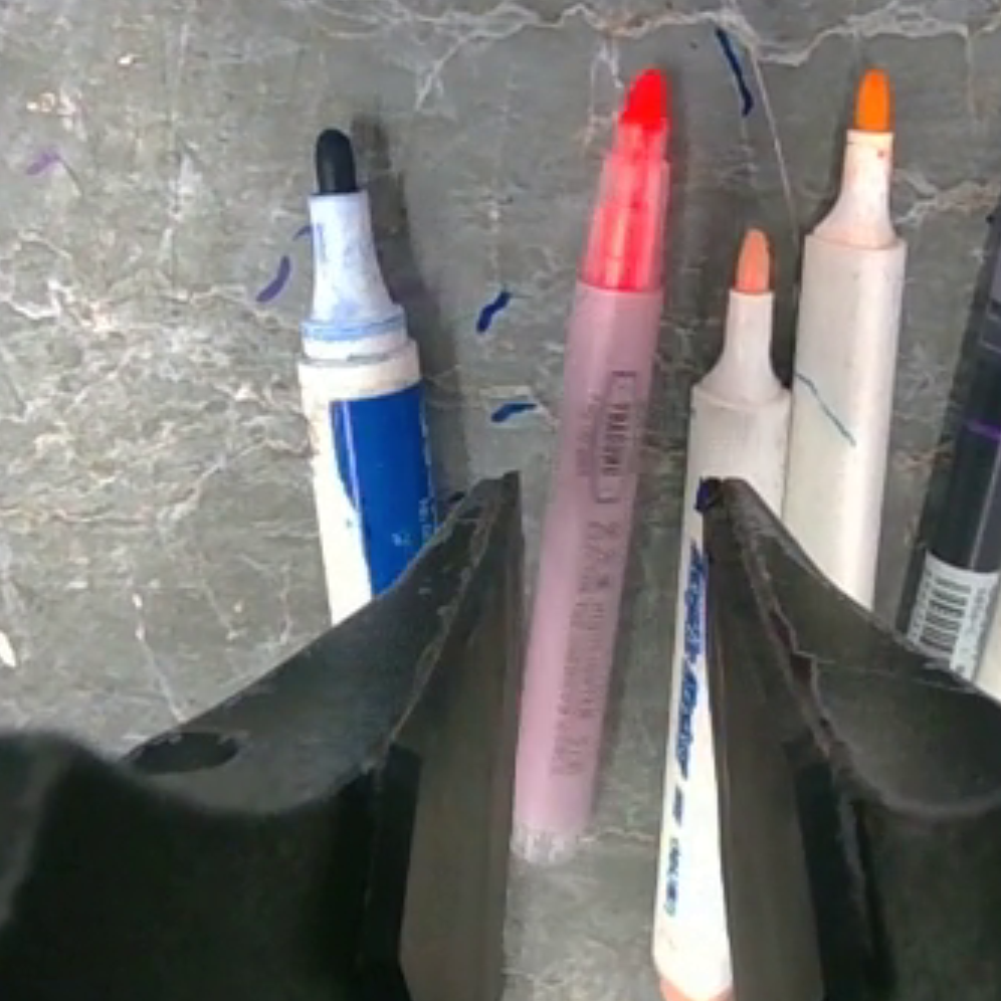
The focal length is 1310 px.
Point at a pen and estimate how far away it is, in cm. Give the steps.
Pixel: (357, 351)
Edges: (299, 381), (418, 366)
Span in the image = sqrt((418 - 299)**2 + (381 - 366)**2) = 120 px
True span ~ 1.5 cm
Depth = focal length * true span / span in the image = 1310 * 1.5 / 120 = 16.4 cm
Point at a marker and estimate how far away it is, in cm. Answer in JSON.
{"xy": [613, 321], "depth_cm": 16.2}
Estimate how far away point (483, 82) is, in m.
0.160
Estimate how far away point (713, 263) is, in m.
0.166
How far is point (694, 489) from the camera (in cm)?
17.0
